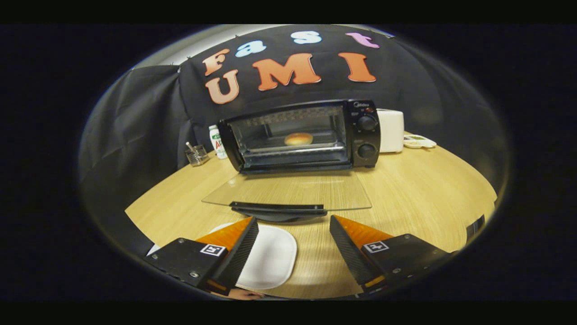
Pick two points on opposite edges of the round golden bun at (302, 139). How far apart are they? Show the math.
Actual span: about 7.5 cm
Edge pixels: (284, 139), (313, 139)
Span in the image = 313 - 284 = 29 px
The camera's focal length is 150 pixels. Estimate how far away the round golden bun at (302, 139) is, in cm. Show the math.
Distance from the camera = focal length * actual span / span in the image = 150 * 7.5 / 29 = 38.8 cm
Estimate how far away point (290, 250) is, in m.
0.154
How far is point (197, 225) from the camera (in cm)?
22.5
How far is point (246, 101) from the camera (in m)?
0.842
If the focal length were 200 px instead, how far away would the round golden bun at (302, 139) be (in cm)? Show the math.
Distance from the camera = focal length * actual span / span in the image = 200 * 7.5 / 29 = 51.7 cm
